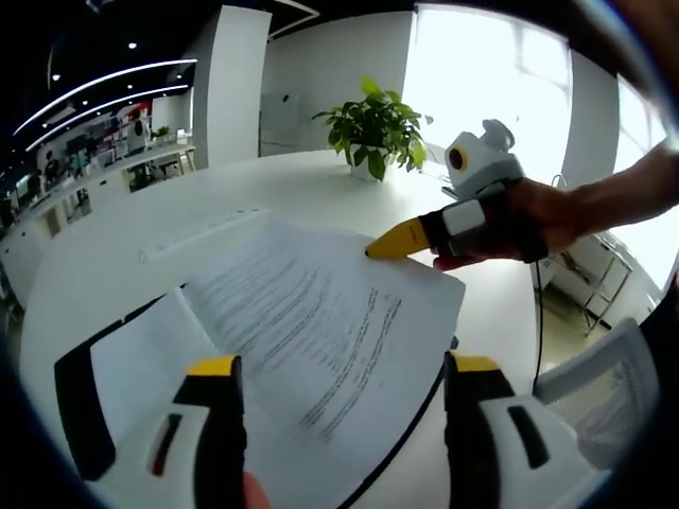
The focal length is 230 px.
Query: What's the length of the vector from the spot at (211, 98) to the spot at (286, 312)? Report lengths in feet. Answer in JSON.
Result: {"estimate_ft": 8.9}
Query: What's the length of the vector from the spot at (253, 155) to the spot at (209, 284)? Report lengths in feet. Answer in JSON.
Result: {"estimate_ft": 9.5}
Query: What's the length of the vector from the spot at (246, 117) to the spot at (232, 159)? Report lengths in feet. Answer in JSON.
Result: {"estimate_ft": 1.9}
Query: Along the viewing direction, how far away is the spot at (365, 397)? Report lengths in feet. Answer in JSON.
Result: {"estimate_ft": 0.5}
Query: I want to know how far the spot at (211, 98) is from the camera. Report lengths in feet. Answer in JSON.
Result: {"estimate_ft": 5.6}
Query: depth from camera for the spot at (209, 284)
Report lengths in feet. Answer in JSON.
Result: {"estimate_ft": 0.8}
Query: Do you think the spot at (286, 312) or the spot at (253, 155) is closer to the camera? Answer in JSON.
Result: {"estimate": "spot at (286, 312)"}
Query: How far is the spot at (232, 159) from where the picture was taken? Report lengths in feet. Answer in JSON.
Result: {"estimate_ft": 7.8}
